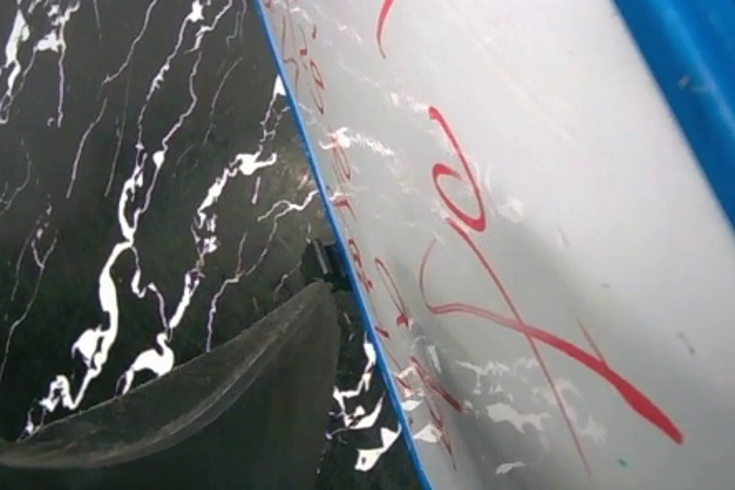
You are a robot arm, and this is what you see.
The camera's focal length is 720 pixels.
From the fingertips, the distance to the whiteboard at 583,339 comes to 6.5 centimeters.
